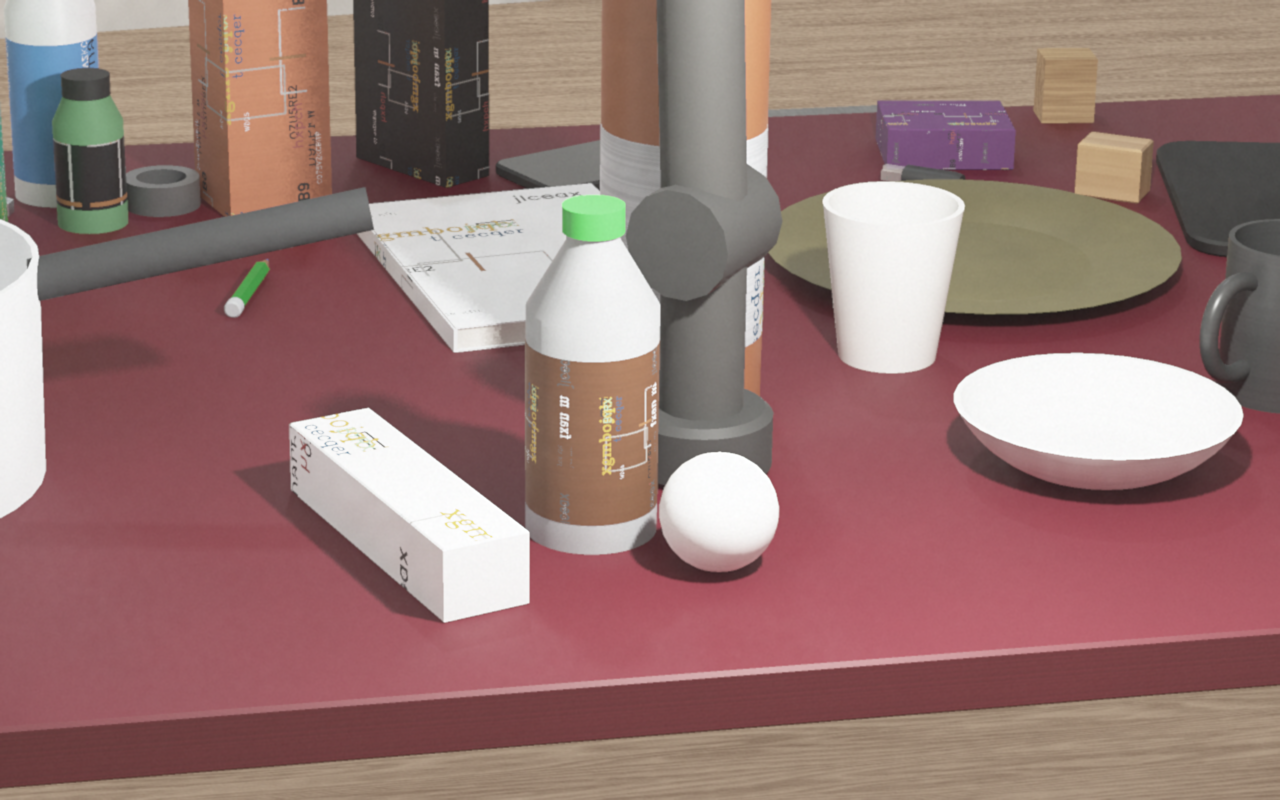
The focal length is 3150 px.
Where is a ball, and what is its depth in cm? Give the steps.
Pixel: (718, 512)
Opposite edges: (677, 470), (760, 554)
Apparent span = sqrt((760 - 677)^2 + (554 - 470)^2) = 118 px
Actual span ≈ 5.6 cm
Depth = focal length * actual span / apparent span = 3150 * 5.6 / 118 = 149.5 cm
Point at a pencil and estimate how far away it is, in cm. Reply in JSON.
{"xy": [246, 289], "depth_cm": 184.2}
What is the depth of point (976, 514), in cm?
157.3
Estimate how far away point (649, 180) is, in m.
1.63
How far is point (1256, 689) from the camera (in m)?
3.04
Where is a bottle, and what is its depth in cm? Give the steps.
Pixel: (89, 155)
Opposite edges: (54, 152), (124, 149)
Apparent span = sqrt((124 - 54)^2 + (152 - 149)^2) = 70 px
Actual span ≈ 4.3 cm
Depth = focal length * actual span / apparent span = 3150 * 4.3 / 70 = 193.5 cm
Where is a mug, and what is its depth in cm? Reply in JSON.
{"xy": [1247, 318], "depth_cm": 169.6}
